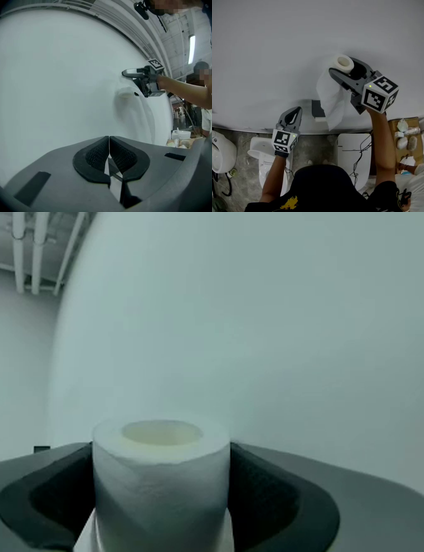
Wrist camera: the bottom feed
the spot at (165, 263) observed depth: 0.164 m
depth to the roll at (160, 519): 0.066 m
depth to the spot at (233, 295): 0.112 m
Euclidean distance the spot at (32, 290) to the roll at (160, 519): 2.323 m
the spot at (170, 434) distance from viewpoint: 0.098 m
